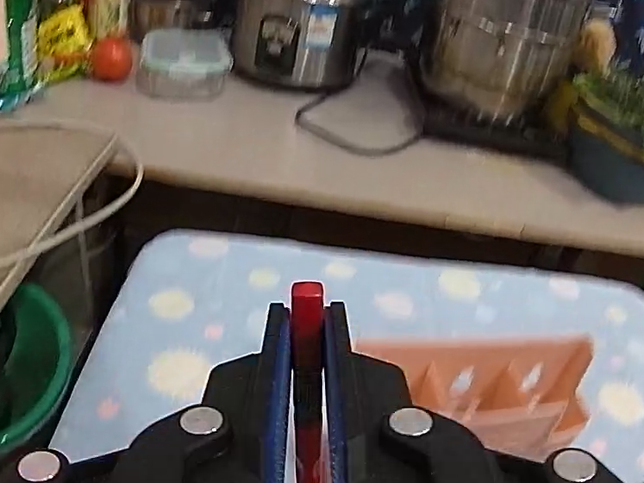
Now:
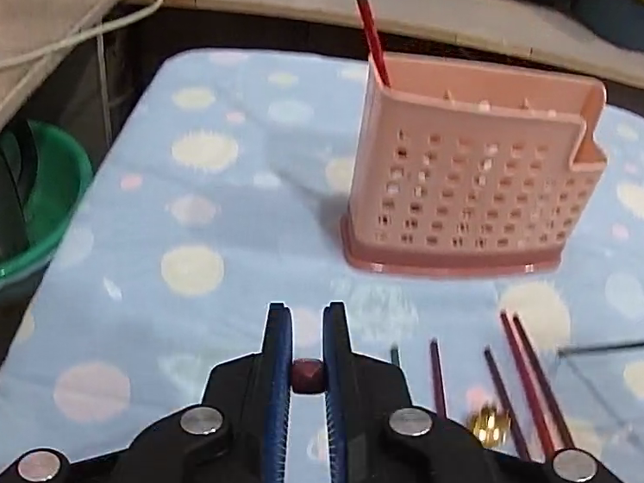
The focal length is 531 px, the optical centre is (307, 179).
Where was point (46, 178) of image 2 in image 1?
[25, 336]
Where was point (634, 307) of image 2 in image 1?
out of view
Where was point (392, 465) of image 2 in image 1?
on the gripper
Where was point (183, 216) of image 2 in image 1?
hidden
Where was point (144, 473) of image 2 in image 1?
on the gripper
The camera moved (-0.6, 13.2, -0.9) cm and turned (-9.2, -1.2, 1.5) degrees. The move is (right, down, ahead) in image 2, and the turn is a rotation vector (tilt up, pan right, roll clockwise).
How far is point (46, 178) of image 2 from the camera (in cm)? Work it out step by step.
In image 1: (25, 336)
Lens distortion: too large to triangulate
Estimated depth ≈ 72.8 cm
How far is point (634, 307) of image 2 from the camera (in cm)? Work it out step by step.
In image 1: out of view, so can't triangulate
Estimated depth ≈ 37.5 cm
